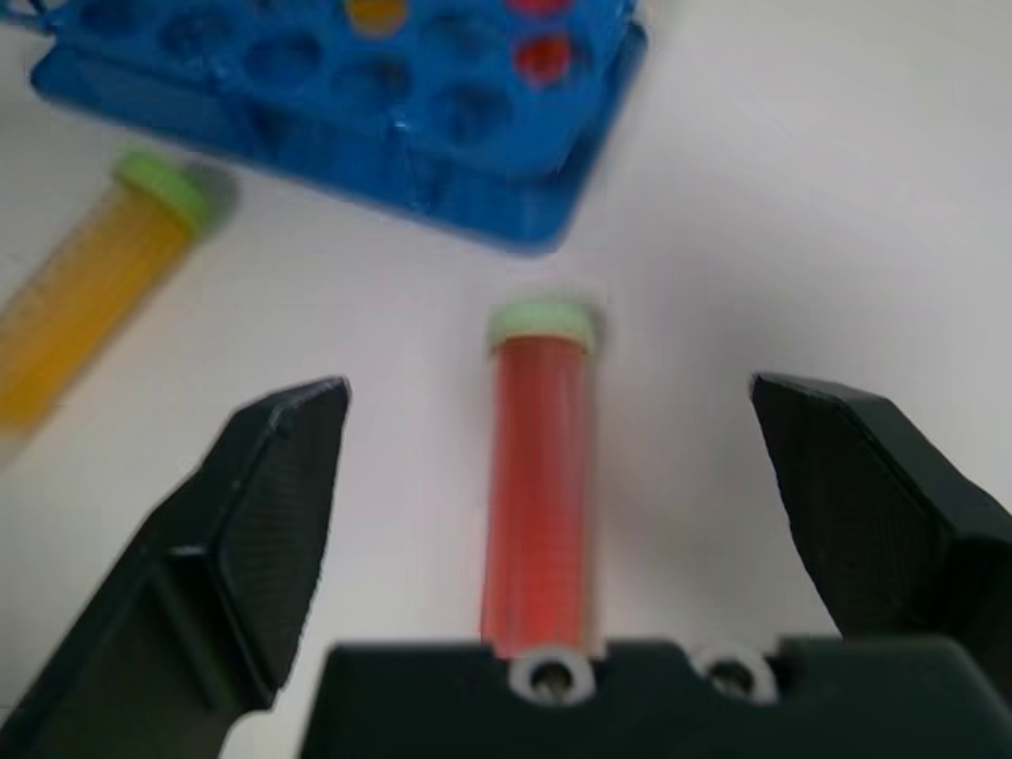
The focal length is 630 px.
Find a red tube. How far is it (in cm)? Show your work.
Position in the image: (538, 467)
Edges: (494, 480), (584, 481)
Apparent size = √((584 - 494)² + (481 - 480)²) = 90 px
True size ≈ 2.6 cm
Distance = focal length × true size / apparent size = 630 × 2.6 / 90 = 18.2 cm
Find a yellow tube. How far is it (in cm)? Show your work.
Position in the image: (87, 301)
Edges: (47, 258), (122, 323)
Apparent size = √((122 - 47)² + (323 - 258)²) = 99 px
True size ≈ 3.3 cm
Distance = focal length × true size / apparent size = 630 × 3.3 / 99 = 21.0 cm
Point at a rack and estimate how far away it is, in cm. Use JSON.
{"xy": [426, 120], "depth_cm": 20.7}
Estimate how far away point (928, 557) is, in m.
0.06
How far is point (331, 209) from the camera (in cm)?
23.8
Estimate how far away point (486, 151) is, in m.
0.20
